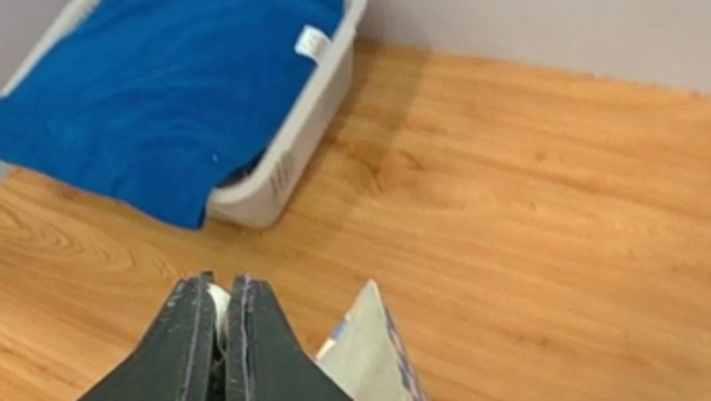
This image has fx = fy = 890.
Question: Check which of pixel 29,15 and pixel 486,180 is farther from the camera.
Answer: pixel 29,15

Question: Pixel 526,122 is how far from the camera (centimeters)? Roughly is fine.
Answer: 82

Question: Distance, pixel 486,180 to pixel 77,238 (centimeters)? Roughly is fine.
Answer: 41

